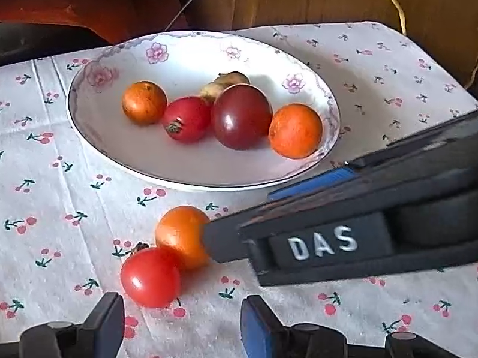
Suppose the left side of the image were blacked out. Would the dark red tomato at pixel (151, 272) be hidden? Yes
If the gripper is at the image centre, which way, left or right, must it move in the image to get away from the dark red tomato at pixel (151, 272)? Right
